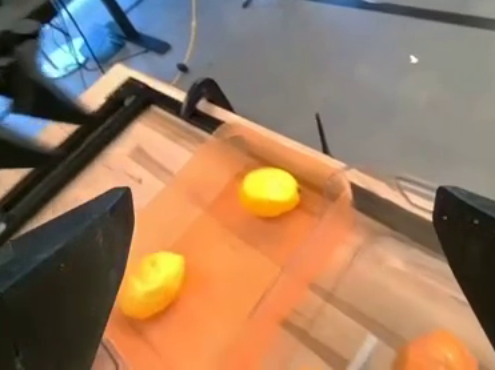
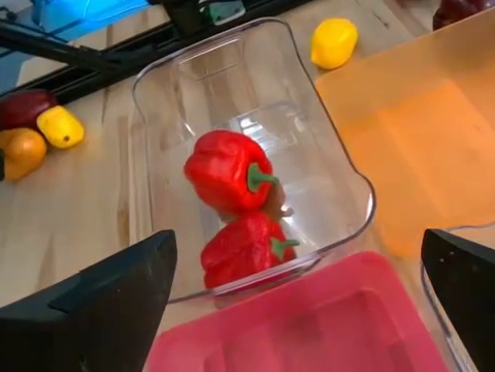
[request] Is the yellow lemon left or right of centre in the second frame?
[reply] right
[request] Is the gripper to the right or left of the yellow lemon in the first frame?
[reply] right
